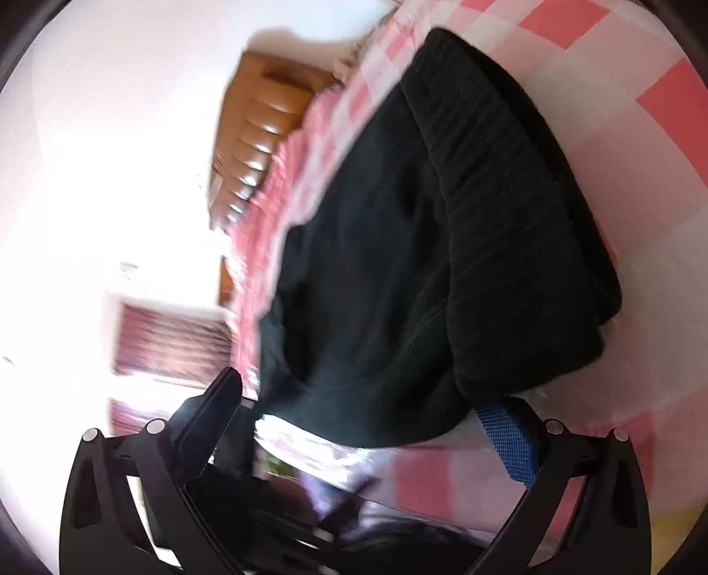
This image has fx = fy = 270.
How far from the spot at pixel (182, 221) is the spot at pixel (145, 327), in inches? about 99.5 in
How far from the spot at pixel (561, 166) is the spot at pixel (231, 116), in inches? about 77.2 in
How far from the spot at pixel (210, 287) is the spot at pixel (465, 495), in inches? about 159.3 in
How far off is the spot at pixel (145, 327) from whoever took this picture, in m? about 3.606 m
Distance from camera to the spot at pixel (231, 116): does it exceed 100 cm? yes
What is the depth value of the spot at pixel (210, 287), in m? about 3.531 m
